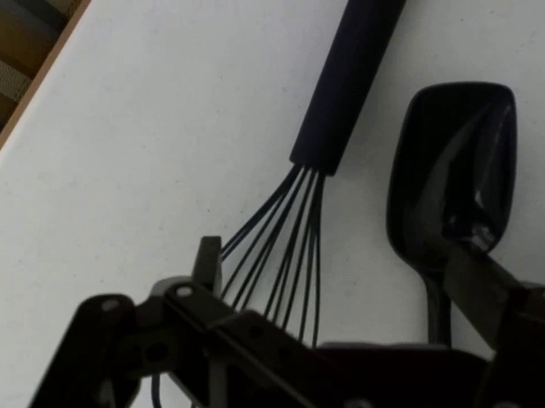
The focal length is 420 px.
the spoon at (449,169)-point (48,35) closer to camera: The spoon at (449,169).
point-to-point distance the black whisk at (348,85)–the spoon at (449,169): 0.052 m.
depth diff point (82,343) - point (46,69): -0.114 m.
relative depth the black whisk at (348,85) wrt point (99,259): -0.039 m.
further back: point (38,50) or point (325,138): Point (38,50).
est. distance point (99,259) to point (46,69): 0.099 m.
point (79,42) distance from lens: 0.197 m.
